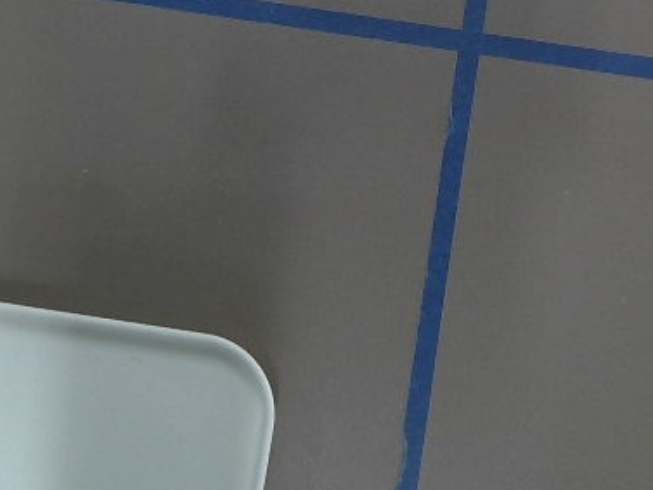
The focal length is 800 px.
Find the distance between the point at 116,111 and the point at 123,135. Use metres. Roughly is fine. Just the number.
0.01
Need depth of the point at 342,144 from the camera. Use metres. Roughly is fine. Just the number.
0.37
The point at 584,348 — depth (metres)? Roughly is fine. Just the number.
0.37
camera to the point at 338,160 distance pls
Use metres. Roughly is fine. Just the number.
0.37
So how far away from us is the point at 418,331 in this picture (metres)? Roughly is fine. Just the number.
0.37
